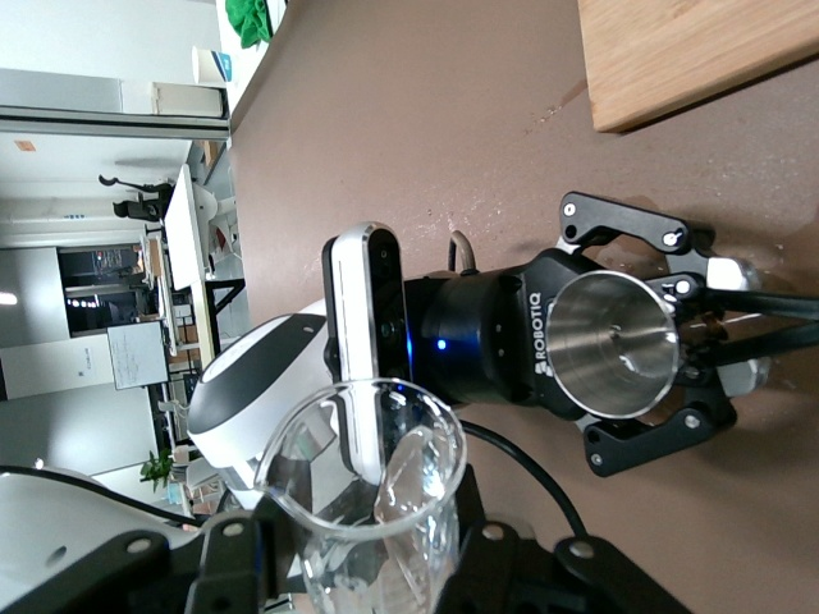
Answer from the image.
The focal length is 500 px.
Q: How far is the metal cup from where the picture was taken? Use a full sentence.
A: In this image, the depth of the metal cup is roughly 205 mm.
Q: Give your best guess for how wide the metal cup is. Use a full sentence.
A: The metal cup is roughly 49 mm across.
